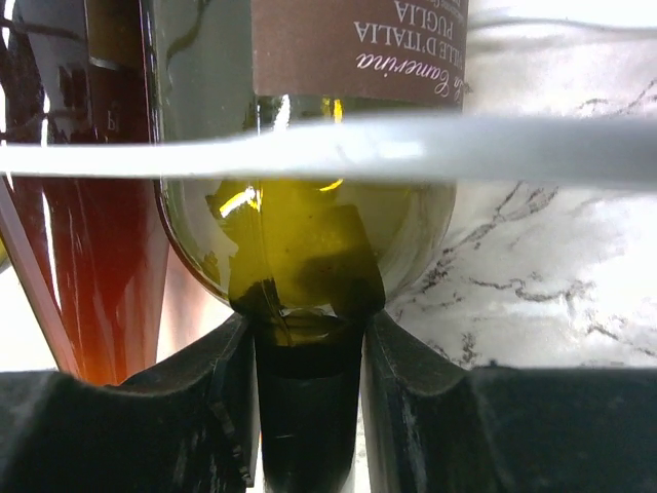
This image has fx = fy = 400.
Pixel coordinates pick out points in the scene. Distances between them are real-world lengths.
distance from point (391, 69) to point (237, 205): 4.6cm
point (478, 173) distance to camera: 12.7cm
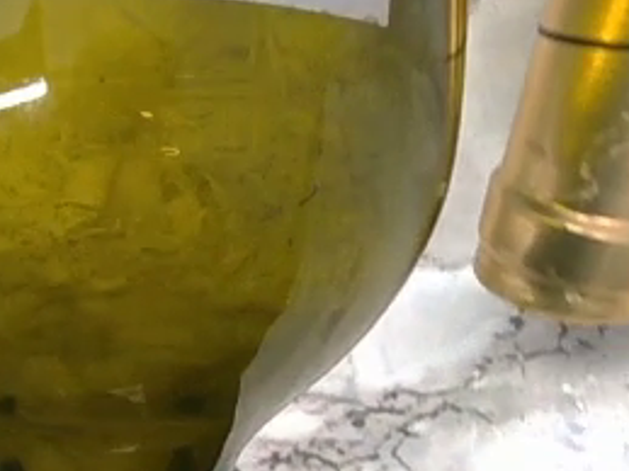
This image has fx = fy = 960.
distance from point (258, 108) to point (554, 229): 8.0cm
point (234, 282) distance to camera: 7.7cm
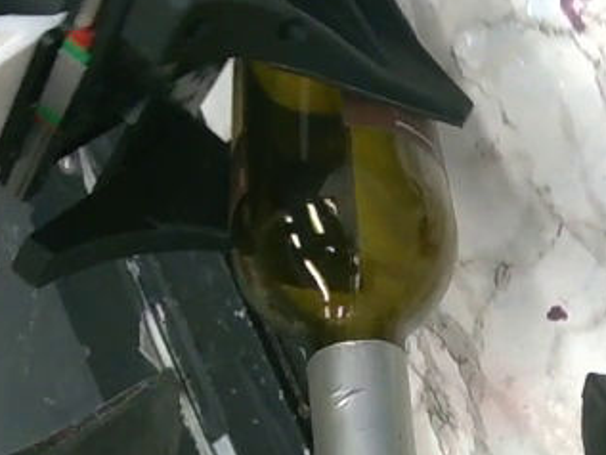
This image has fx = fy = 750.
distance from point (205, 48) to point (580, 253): 22.1cm
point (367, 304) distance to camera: 21.2cm
